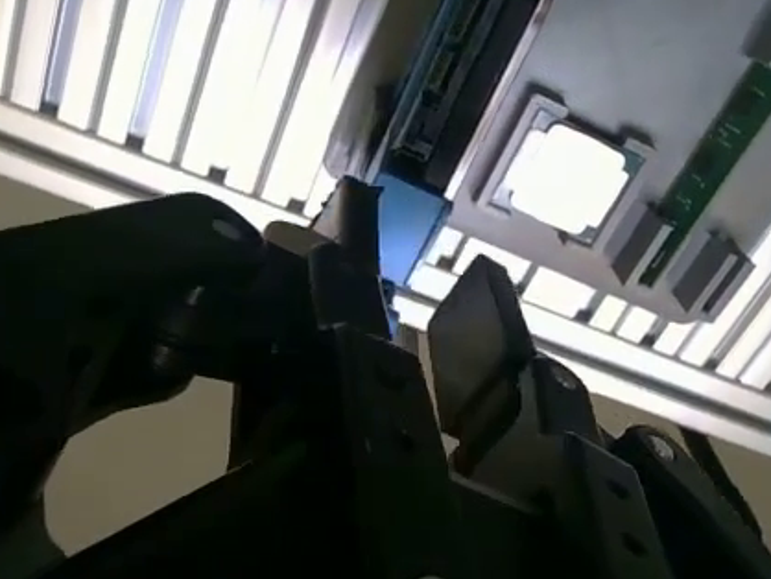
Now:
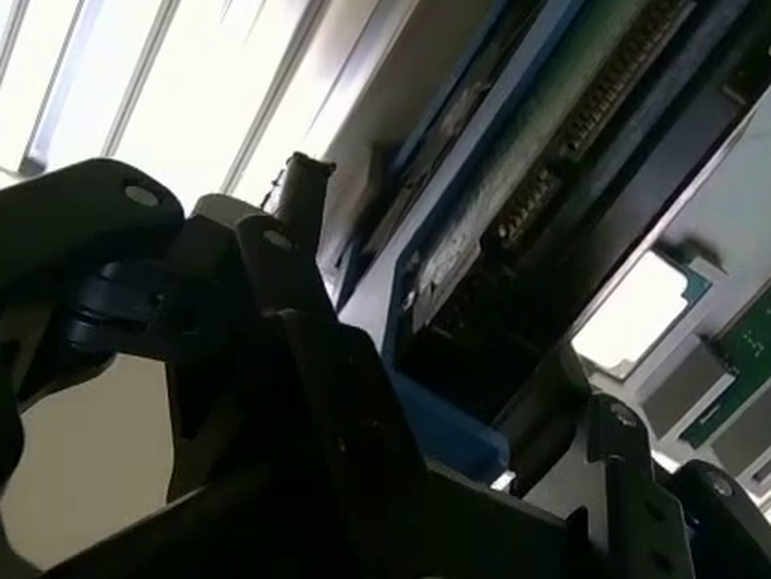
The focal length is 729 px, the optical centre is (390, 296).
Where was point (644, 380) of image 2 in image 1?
[606, 243]
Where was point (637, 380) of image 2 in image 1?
[601, 243]
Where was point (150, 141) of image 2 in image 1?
[216, 109]
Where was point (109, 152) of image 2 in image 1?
[187, 126]
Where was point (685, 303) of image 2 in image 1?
[627, 176]
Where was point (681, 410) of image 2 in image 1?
[636, 259]
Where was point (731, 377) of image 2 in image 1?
[669, 227]
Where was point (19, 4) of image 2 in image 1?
[116, 23]
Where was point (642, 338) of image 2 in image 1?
[598, 207]
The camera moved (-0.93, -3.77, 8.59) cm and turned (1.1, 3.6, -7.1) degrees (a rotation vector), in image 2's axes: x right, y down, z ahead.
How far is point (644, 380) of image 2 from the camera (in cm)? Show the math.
In image 1: (606, 243)
Lens distortion: small
With the camera's turn undone = (606, 243) rotated by (-1.1, -3.6, 7.1) degrees = (561, 282)
Shift in y = 282 - 380 = -98 px
Pixels from centre = 282 - 296 = -14 px
Depth = (focal length × move down - pixels from centre × move ahead) / shift = (729 × (-3.77) - (-14) × 8.59) / (-98) = (-2748.33 - (-120.26)) / (-98) = -2628.07 / (-98) = 26.8 cm
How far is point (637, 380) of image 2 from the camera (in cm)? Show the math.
In image 1: (601, 243)
Lens distortion: small
With the camera's turn undone = (601, 243) rotated by (-1.1, -3.6, 7.1) degrees = (556, 281)
Shift in y = 281 - 380 = -99 px
Pixels from centre = 281 - 296 = -15 px
Depth = (focal length × move down - pixels from centre × move ahead) / shift = (729 × (-3.77) - (-15) × 8.59) / (-99) = (-2748.33 - (-128.85)) / (-99) = -2619.48 / (-99) = 26.5 cm
